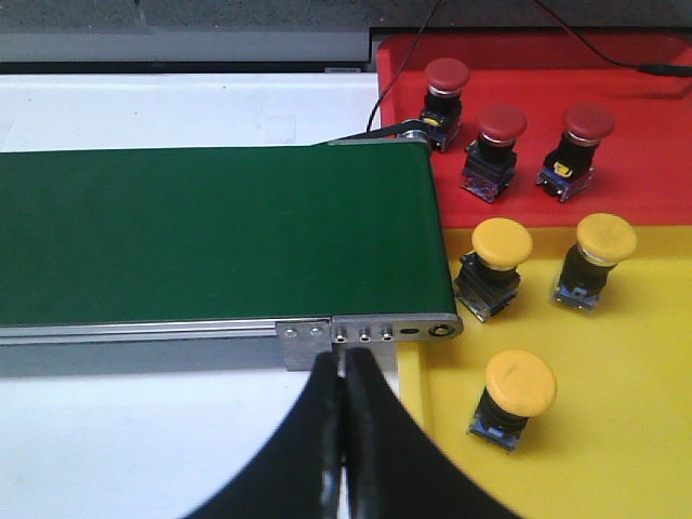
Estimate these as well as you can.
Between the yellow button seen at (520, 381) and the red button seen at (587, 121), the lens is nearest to the yellow button.
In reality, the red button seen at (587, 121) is 4 cm wide.
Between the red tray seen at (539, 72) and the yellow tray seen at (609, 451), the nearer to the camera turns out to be the yellow tray.
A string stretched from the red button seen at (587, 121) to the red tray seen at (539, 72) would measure 18 cm.
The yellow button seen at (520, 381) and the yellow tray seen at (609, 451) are 10 cm apart.
